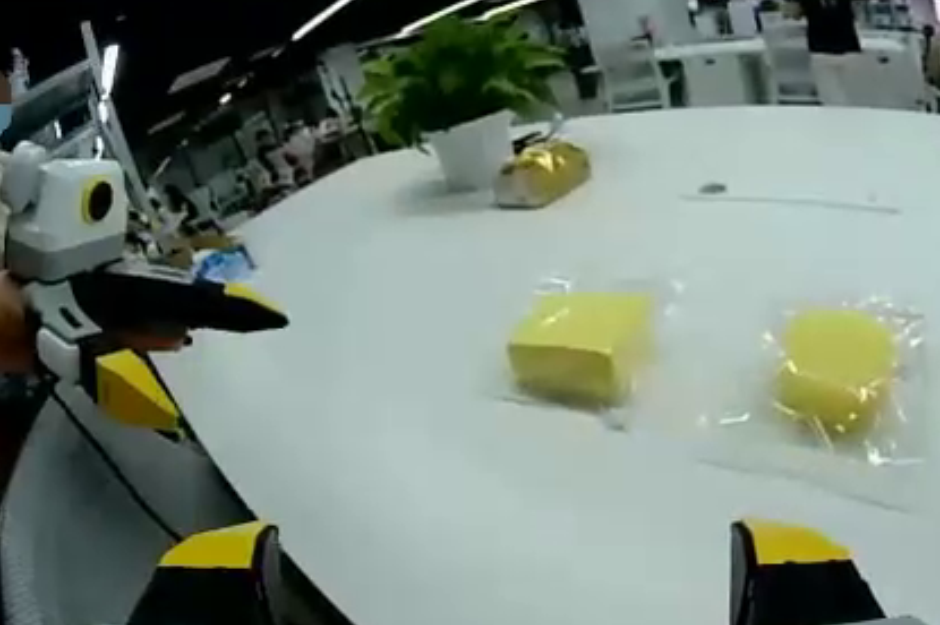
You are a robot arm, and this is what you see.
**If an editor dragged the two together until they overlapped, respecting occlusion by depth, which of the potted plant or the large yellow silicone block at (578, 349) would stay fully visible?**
the large yellow silicone block

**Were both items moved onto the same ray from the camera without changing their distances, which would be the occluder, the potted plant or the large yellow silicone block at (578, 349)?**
the large yellow silicone block

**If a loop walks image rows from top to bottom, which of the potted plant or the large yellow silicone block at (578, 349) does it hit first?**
the potted plant

